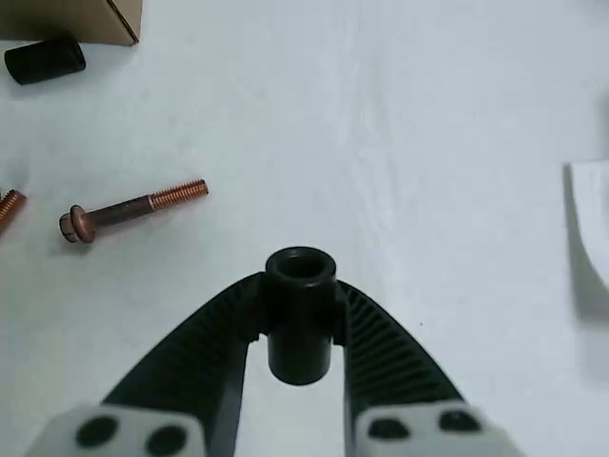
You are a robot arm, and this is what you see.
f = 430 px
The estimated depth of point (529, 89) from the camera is 9.4 inches.
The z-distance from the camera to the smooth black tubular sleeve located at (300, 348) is 5.0 inches.
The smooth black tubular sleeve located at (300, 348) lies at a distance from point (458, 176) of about 5.9 inches.
